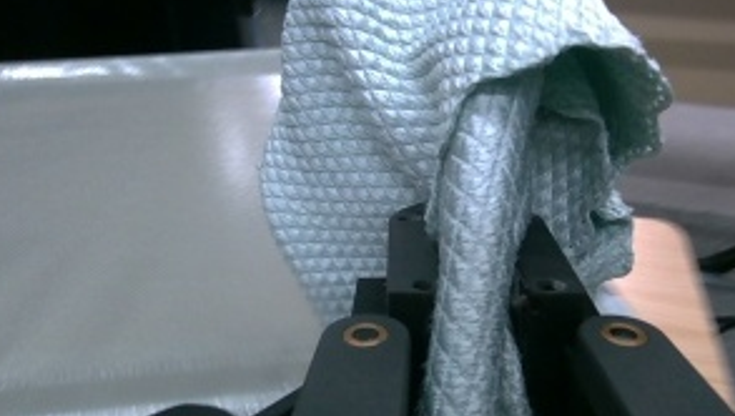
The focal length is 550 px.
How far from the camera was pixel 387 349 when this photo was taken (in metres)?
0.071

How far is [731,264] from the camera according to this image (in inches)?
52.43

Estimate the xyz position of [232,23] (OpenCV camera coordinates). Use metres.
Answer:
(-0.383, -0.528, 1.612)

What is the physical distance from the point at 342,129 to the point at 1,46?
1.573 meters

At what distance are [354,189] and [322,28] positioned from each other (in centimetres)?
3.6

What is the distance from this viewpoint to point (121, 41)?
1.518 metres

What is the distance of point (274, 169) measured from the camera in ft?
0.488

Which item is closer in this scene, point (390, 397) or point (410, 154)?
point (390, 397)

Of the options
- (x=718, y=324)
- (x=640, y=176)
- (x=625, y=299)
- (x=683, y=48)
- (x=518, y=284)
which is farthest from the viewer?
(x=640, y=176)

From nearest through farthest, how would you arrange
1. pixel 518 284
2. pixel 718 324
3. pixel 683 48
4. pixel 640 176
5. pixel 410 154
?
pixel 518 284 → pixel 410 154 → pixel 718 324 → pixel 683 48 → pixel 640 176

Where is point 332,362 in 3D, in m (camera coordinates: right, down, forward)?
(-0.004, 0.019, 0.069)

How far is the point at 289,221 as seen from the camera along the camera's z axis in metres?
0.144

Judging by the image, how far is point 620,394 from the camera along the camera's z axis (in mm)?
59

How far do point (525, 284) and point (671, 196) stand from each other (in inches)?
73.51

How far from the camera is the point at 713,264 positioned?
4.437 feet

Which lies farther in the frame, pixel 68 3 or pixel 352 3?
pixel 68 3

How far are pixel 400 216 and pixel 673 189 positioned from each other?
1.901 m

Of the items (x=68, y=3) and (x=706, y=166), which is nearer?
(x=68, y=3)

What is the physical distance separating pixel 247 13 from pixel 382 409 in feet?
5.676

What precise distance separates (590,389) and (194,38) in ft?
5.578

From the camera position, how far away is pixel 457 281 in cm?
8.2

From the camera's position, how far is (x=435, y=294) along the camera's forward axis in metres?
0.082

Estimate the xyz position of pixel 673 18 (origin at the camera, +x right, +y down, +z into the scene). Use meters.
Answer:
(0.805, -0.499, 1.370)
